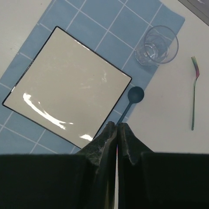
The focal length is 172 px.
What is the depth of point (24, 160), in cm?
3.3
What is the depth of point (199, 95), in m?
0.505
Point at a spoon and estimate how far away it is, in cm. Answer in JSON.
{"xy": [135, 95], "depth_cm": 44.2}
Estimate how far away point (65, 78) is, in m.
0.401
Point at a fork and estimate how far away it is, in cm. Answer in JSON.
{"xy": [194, 91], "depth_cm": 50.0}
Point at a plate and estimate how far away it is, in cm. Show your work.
Pixel: (69, 87)
Opposite edges: (29, 65), (106, 118)
Apparent size = √((106 − 29)² + (118 − 65)²) = 93 px
True size ≈ 21.4 cm
Distance from the camera = focal length × true size / apparent size = 172 × 21.4 / 93 = 39.6 cm
